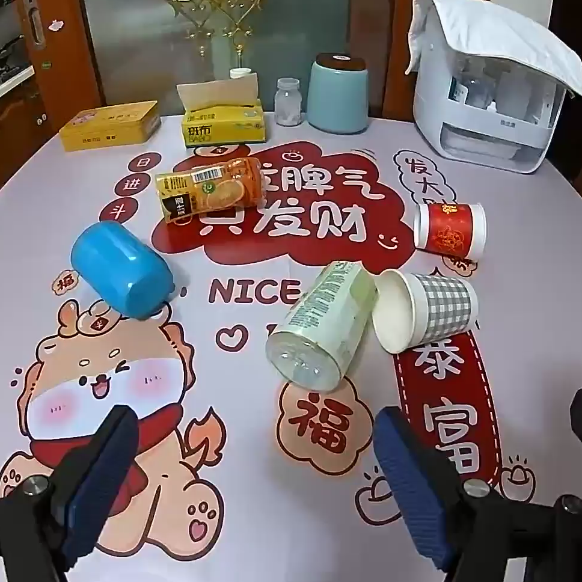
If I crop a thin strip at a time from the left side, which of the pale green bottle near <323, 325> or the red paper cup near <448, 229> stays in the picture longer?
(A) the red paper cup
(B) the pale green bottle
(A)
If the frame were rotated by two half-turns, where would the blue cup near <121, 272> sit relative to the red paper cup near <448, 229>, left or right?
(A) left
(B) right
(A)
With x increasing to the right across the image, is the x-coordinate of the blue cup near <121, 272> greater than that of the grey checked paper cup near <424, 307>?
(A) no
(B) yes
(A)
